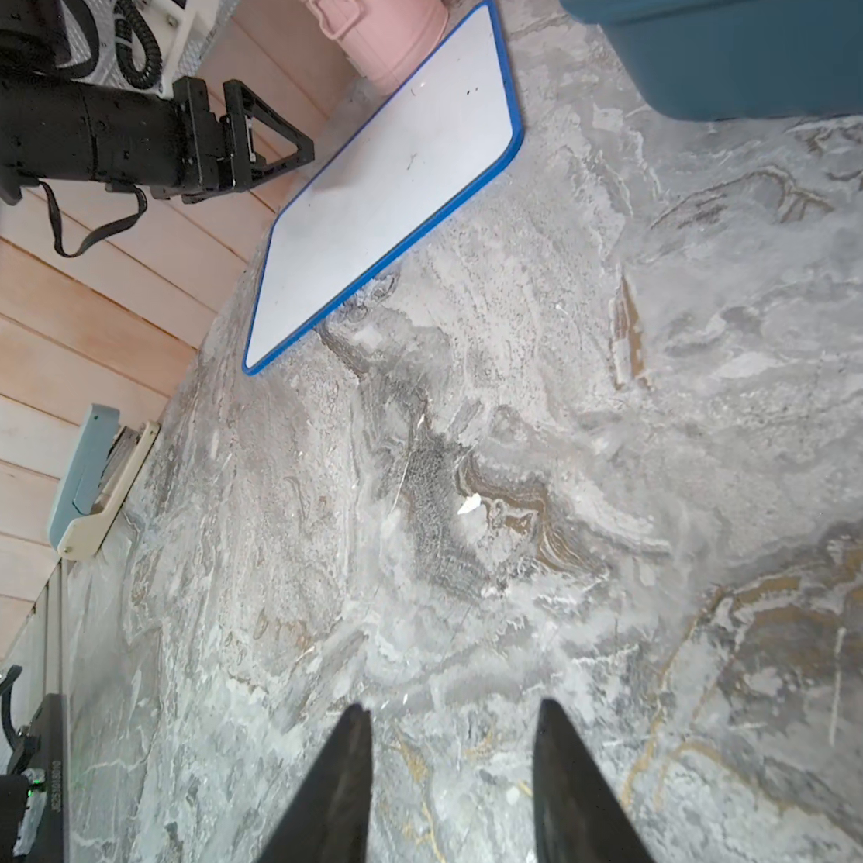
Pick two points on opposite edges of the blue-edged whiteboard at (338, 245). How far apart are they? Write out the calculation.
Actual span ≈ 31.0 cm
Endpoints: (245, 344), (509, 66)
Span in the image = √((509 - 245)² + (344 - 66)²) = 383 px
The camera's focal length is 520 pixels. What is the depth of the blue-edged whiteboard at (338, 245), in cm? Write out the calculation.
Distance from the camera = focal length · actual span / span in the image = 520 · 31.0 / 383 = 42.1 cm
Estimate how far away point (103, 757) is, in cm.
36.5
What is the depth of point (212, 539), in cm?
38.4
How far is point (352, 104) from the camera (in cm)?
55.9
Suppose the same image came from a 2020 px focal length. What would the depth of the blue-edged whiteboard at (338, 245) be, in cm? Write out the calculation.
Distance from the camera = focal length · actual span / span in the image = 2020 · 31.0 / 383 = 163.5 cm
